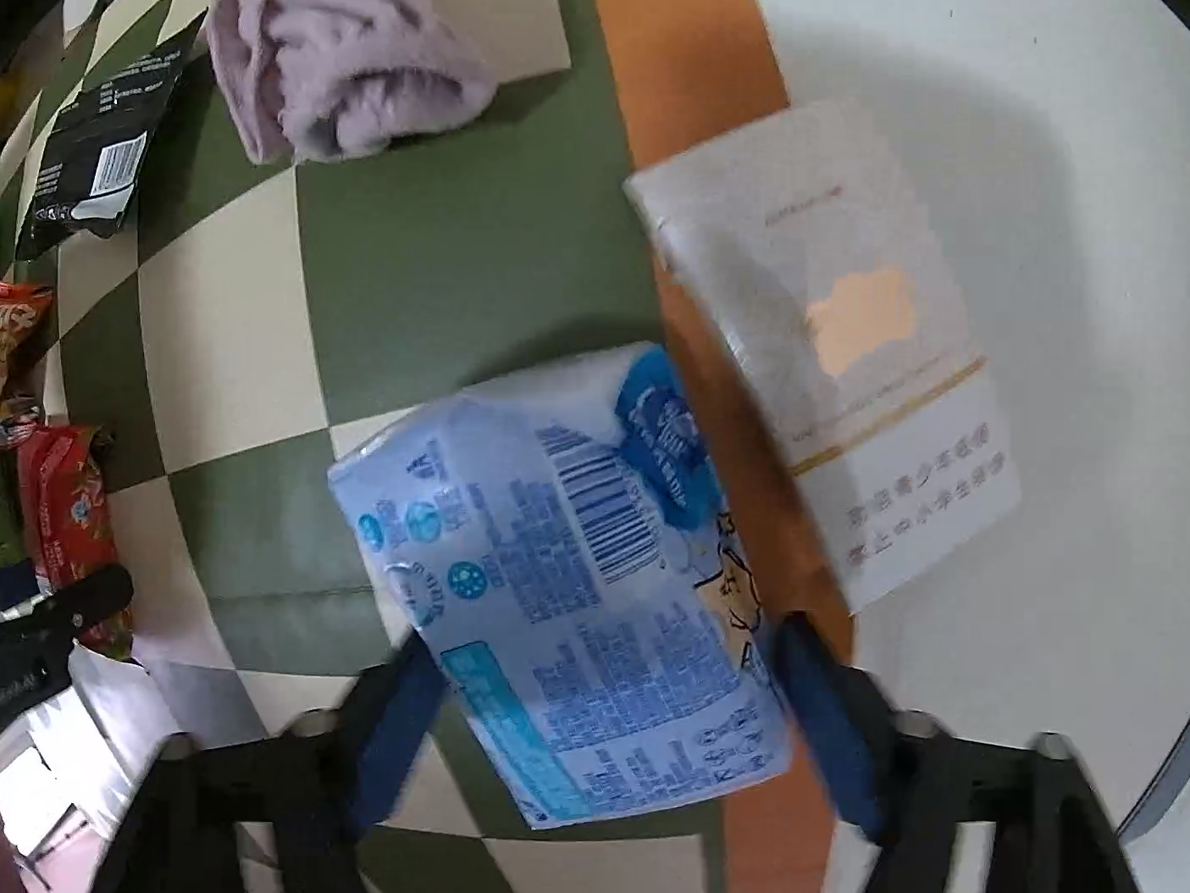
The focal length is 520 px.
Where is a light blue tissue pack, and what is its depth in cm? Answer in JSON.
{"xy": [566, 583], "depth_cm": 8.2}
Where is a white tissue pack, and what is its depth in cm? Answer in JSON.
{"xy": [836, 346], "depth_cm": 10.2}
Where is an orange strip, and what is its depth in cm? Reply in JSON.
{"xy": [685, 75], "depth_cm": 9.0}
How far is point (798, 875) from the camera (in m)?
0.155
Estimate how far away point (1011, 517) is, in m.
0.113
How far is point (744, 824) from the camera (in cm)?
14.6
